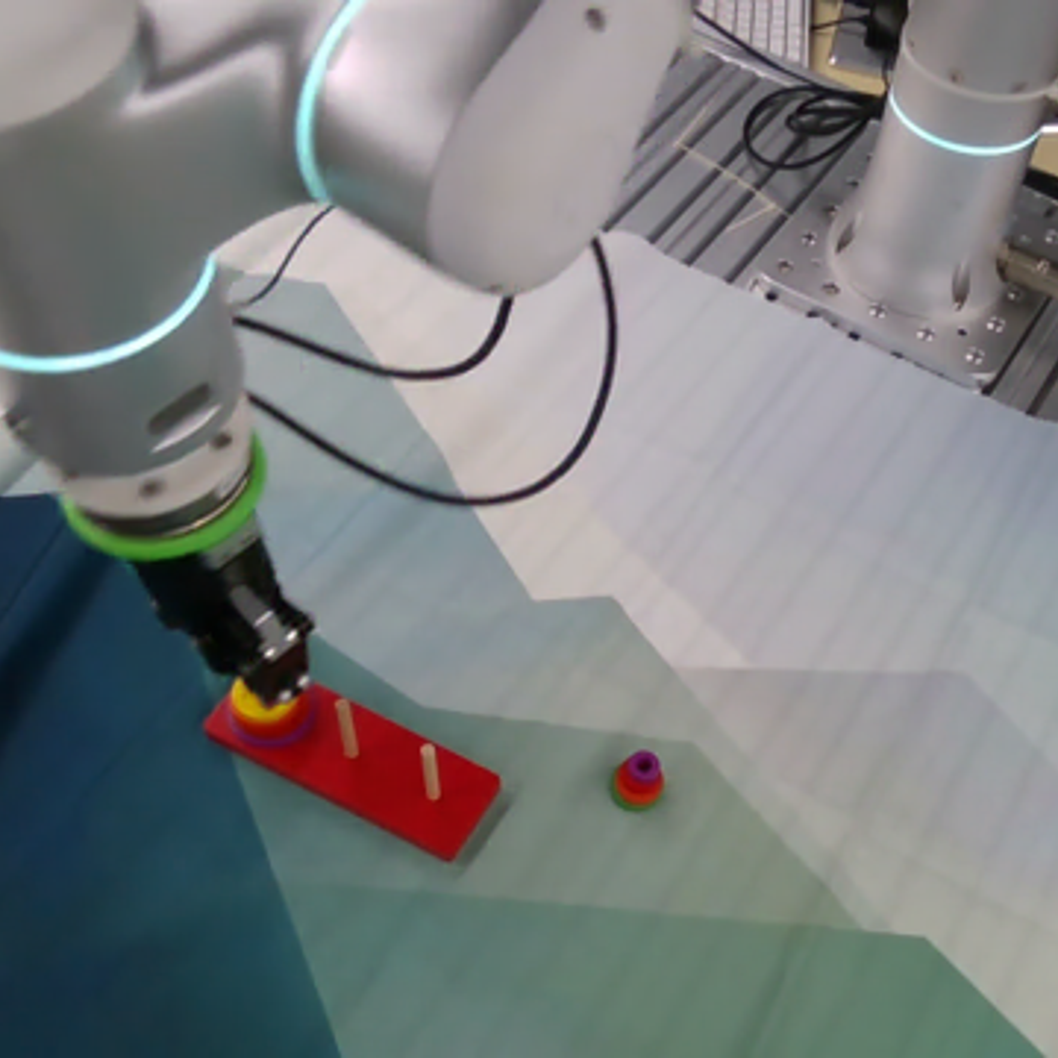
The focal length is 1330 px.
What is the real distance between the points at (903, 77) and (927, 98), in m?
0.031
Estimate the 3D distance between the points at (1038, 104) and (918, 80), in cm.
9.2
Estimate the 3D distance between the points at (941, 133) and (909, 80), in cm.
4.7
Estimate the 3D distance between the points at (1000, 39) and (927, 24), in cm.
6.0
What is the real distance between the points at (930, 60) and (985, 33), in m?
0.052
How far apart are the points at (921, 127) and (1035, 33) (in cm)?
11.5
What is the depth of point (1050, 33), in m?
0.945
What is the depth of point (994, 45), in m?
0.947
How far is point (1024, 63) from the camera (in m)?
0.959
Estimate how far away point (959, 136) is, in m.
1.010
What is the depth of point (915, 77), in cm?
100.4
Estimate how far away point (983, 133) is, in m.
1.006
